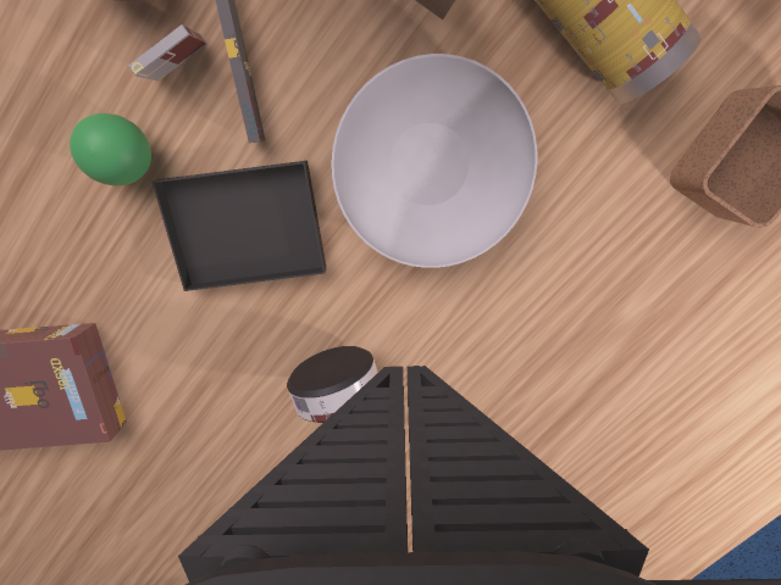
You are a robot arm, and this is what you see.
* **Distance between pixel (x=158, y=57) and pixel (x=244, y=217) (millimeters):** 139
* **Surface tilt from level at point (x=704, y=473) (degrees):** 0
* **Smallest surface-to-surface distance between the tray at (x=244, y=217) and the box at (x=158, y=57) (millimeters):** 78
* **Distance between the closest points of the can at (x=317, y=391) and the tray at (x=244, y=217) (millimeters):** 82
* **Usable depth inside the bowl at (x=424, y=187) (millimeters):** 40
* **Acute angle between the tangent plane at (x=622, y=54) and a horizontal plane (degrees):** 43
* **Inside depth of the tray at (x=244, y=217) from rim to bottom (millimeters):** 16
